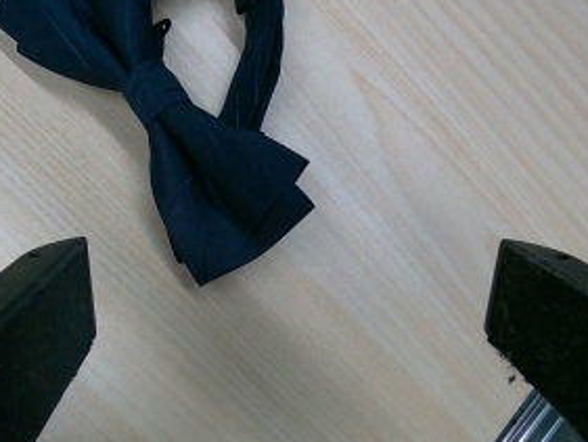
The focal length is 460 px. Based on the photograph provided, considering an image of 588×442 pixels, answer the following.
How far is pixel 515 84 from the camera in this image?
0.206m

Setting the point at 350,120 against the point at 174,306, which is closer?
the point at 174,306

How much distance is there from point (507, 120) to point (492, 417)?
0.125 meters

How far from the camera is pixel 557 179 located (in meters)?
0.210

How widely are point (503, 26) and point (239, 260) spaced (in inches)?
6.12

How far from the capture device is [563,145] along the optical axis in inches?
8.36

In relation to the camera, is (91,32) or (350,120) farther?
(350,120)

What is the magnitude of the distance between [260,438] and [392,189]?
10.7 cm

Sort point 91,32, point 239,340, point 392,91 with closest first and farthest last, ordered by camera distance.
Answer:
point 91,32, point 239,340, point 392,91

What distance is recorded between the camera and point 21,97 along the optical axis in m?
0.145

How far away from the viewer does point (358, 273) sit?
0.587ft

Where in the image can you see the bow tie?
[168, 126]

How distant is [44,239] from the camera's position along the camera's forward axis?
145mm

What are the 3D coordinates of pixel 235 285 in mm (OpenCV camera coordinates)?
(-22, 24, 164)

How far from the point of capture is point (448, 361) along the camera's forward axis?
18.9 cm

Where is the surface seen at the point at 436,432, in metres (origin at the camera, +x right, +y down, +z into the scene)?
(0.056, 0.085, 0.186)

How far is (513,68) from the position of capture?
0.206 m

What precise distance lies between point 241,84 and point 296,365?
10.4cm
